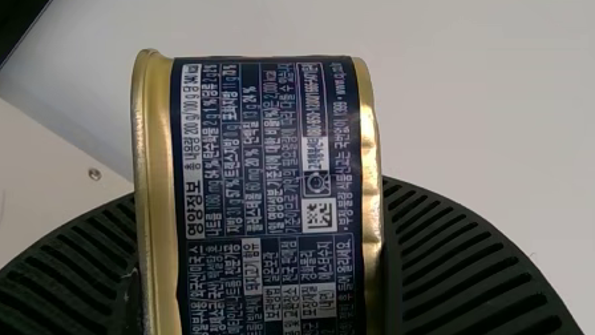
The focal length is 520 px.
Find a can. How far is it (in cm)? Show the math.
Location: (275, 267)
Endpoints: (142, 270), (379, 255)
Size in the image = √((379 - 142)² + (270 - 255)²) = 237 px
True size ≈ 4.6 cm
Distance = focal length × true size / size in the image = 520 × 4.6 / 237 = 10.1 cm
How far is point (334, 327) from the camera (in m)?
0.10
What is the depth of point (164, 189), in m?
0.10
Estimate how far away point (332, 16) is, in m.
0.51
